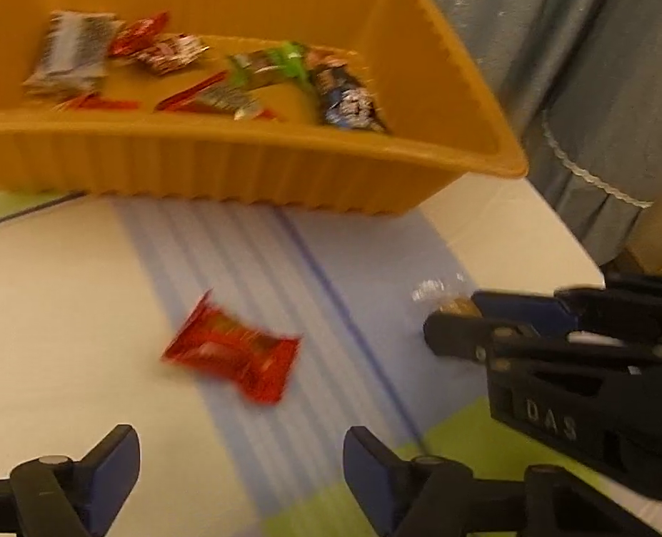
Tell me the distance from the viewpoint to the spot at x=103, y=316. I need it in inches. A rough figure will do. Around 8 in.
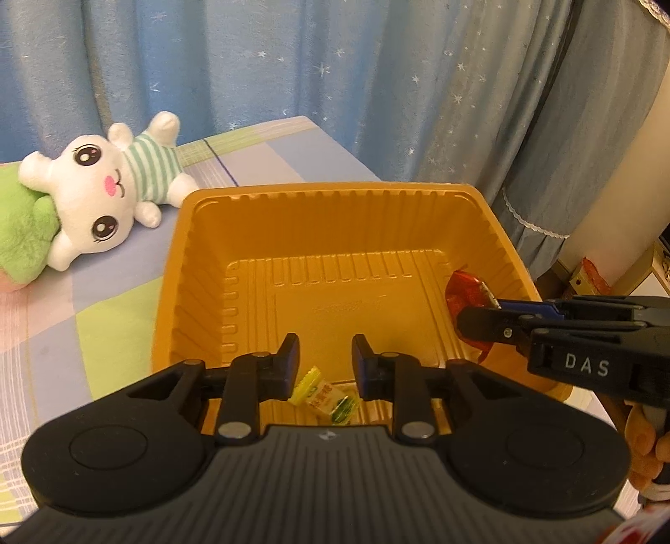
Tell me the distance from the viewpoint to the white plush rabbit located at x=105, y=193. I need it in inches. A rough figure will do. Around 9 in.
